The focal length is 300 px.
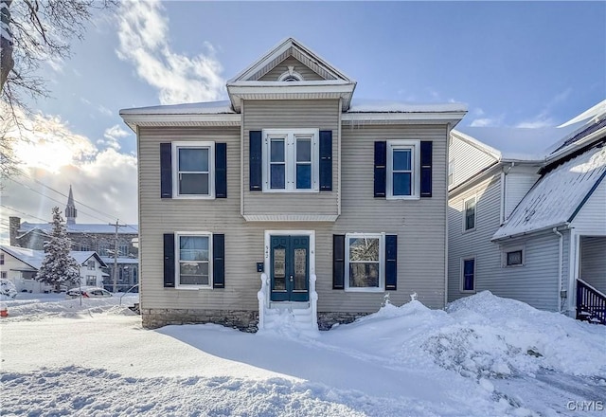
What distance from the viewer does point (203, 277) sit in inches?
361

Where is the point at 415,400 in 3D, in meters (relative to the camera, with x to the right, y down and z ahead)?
(1.53, 2.62, 4.14)

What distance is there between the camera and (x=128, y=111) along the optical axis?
8828 mm

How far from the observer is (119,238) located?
1833 inches

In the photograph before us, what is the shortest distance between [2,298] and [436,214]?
2982 centimetres

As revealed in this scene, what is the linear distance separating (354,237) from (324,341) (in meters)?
3.25

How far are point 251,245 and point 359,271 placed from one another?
3.32 meters

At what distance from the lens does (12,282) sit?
28.1 meters

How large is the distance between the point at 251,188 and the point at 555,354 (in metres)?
7.85

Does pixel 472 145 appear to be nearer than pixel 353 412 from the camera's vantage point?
No

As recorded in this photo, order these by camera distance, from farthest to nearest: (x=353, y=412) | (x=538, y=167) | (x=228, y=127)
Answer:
(x=538, y=167) → (x=228, y=127) → (x=353, y=412)

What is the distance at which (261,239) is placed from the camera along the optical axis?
902cm

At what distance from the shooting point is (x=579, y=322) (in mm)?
7656

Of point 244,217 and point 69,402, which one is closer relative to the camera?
point 69,402

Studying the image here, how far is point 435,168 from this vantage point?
29.6 ft

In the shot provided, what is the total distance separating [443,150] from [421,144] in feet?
2.20

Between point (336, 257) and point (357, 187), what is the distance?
2.18 m

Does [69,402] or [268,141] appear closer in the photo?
[69,402]

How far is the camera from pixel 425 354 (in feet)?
19.2

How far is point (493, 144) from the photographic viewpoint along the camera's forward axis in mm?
12570

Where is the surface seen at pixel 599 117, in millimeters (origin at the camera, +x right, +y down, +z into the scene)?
(10655, -3246, 10883)

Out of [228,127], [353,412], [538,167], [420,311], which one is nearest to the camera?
[353,412]

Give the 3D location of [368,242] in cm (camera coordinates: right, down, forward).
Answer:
(198, 101, 914)
